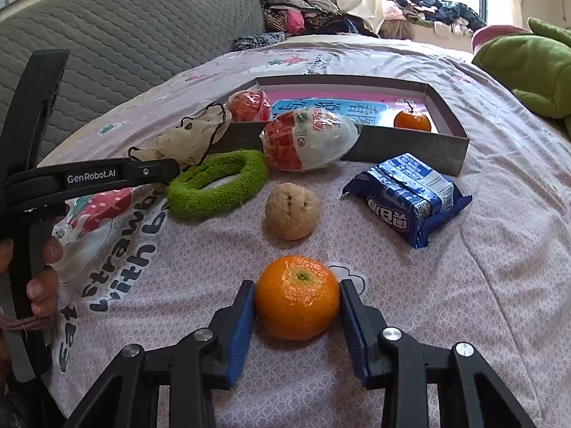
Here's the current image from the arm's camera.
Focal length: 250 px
### Dragging the grey headboard seen at (157, 42) to the left in the image: away from the centre or toward the centre?
away from the centre

### To close the gap between the blue snack packet seen at (412, 197) and the orange seen at (297, 293) by moving only the blue snack packet seen at (412, 197), which way should the arm slide it in the image, right or left?
left

### If the blue snack packet seen at (412, 197) is towed to the right on screen, is it being pulled toward the orange seen at (297, 293)?
no

